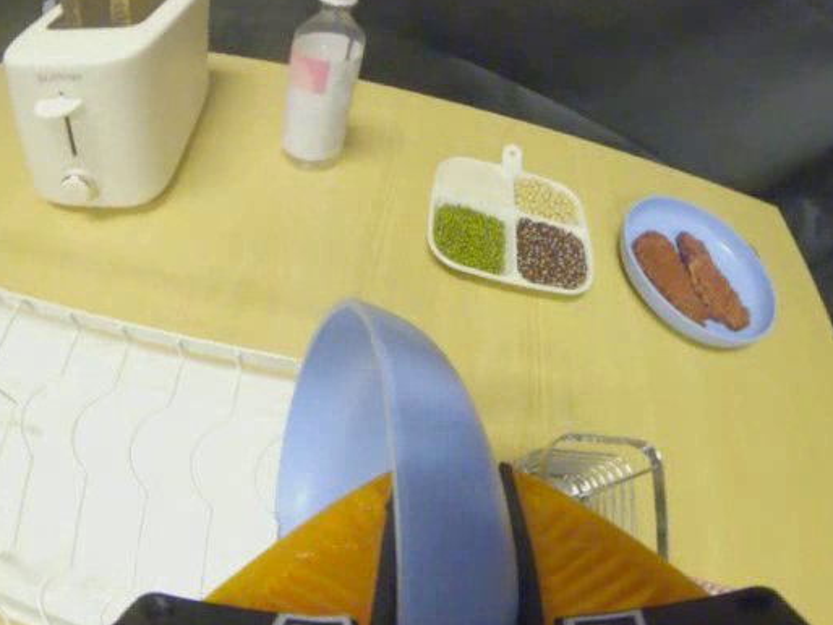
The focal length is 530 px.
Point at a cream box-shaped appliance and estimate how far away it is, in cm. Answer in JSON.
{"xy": [106, 80], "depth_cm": 26.9}
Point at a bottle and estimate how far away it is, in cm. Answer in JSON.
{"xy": [329, 36], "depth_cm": 37.4}
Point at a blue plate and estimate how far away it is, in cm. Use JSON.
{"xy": [662, 214], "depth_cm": 56.6}
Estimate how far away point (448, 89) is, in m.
0.775
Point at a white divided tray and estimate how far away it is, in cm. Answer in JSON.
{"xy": [474, 182], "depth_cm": 50.4}
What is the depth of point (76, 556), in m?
0.201
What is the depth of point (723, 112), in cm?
69.9
